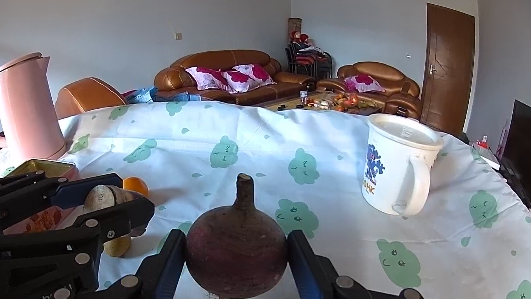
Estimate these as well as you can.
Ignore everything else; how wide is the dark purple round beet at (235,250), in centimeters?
4.7 cm
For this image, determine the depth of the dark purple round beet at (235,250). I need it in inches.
3.8 in
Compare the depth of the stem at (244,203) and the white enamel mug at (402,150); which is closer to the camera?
the stem
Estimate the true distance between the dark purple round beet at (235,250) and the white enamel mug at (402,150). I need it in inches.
7.9 in
